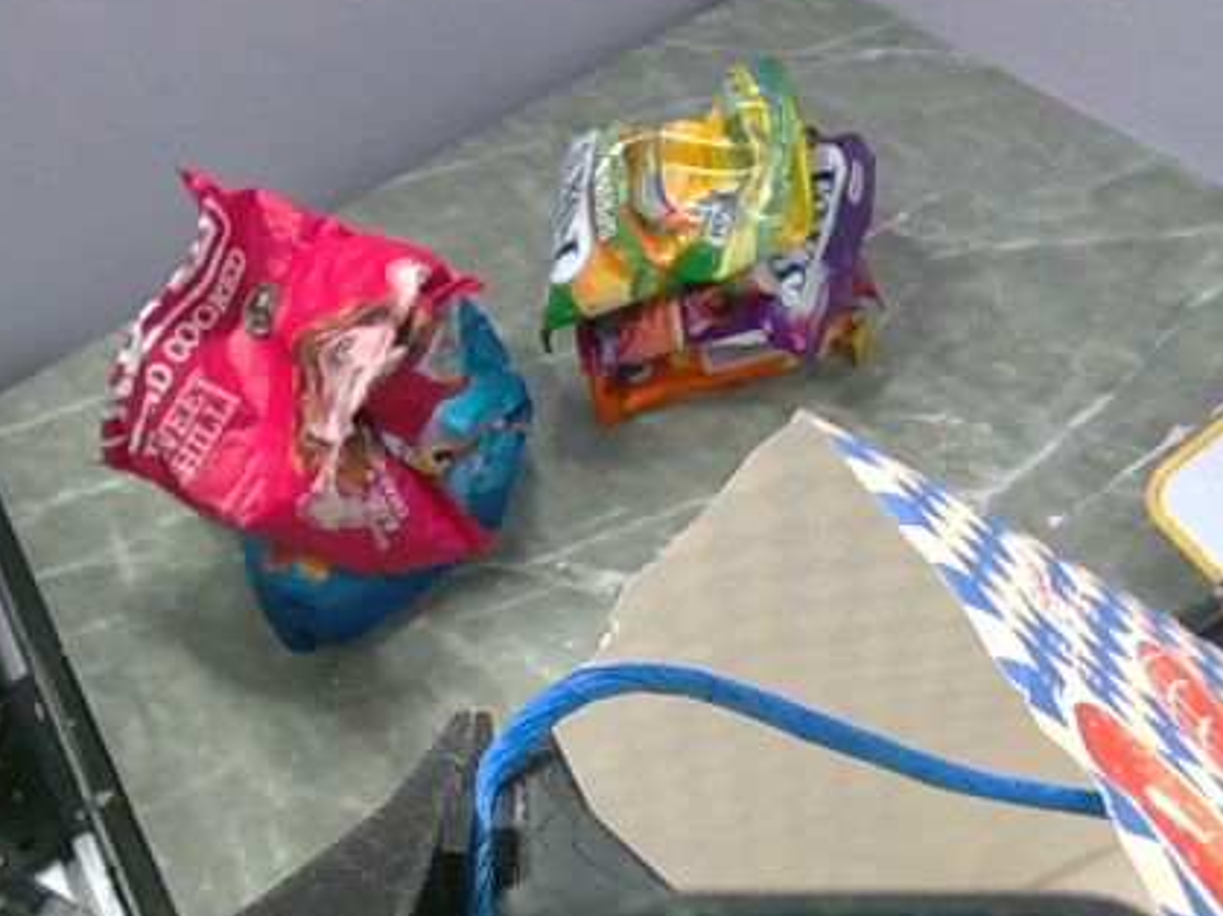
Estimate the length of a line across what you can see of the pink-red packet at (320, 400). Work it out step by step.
Real span ≈ 14.9 cm
Endpoints: (271, 540), (378, 238)
Apparent span = √((378 - 271)² + (540 - 238)²) = 320 px
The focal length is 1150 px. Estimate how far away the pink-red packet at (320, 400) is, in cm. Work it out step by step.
Distance = focal length × real span / apparent span = 1150 × 14.9 / 320 = 53.5 cm
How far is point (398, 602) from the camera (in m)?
0.59
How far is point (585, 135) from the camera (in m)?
0.62
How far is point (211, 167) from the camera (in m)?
0.78
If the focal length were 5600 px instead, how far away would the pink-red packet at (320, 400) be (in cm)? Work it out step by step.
Distance = focal length × real span / apparent span = 5600 × 14.9 / 320 = 260.8 cm
